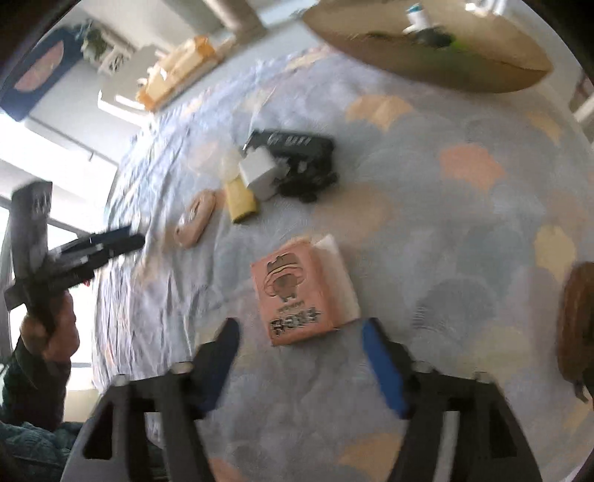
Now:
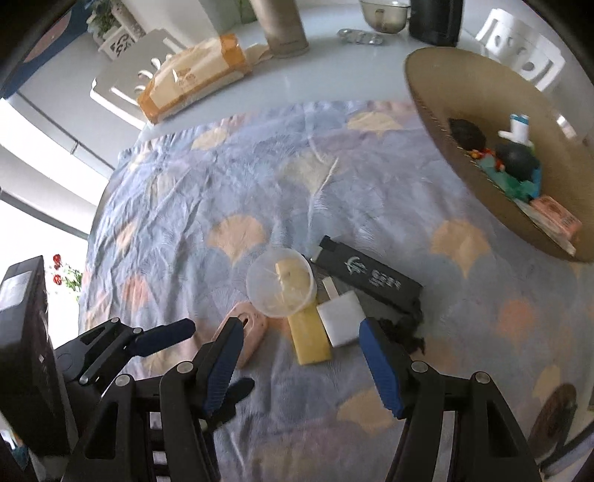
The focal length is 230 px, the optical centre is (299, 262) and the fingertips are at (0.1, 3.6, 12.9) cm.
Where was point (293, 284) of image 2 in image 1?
[231, 164]
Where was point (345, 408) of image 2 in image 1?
[273, 263]
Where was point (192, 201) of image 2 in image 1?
[176, 148]
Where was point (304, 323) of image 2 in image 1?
[236, 186]
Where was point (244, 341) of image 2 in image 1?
[195, 220]
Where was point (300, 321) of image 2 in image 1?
[234, 185]
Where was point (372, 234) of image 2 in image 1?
[294, 122]
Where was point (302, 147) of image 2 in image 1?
[251, 90]
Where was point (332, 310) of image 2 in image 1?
[247, 162]
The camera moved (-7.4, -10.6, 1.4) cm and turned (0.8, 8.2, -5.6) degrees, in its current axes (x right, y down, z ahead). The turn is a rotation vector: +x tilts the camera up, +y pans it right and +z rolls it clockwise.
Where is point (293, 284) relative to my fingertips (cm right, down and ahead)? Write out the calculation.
In image 1: (231, 164)
Lens distortion: too large to triangulate
Depth ~ 16.3 cm
Right of the camera = (x - centre x) * depth / focal length = (293 - 299) * 16.3 / 230 = -0.4 cm
Down from the camera = (y - centre y) * depth / focal length = (284 - 262) * 16.3 / 230 = 1.6 cm
Offset = (right, down, depth) - fingertips = (-0.4, 1.6, 16.3) - (0.1, 3.6, 12.9) = (-0.5, -2.0, 3.4) cm
Would closing now pinch that exact spot? no
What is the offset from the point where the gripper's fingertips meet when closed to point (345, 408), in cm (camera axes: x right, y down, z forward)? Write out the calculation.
In image 1: (273, 263)
Lens distortion: too large to triangulate
Depth ~ 14.1 cm
Right of the camera ~ 3.4 cm
Down from the camera ~ 10.8 cm
Offset = (right, down, depth) - fingertips = (3.4, 10.8, 14.1) - (0.1, 3.6, 12.9) = (3.3, 7.2, 1.2) cm
Would closing now pinch that exact spot? no
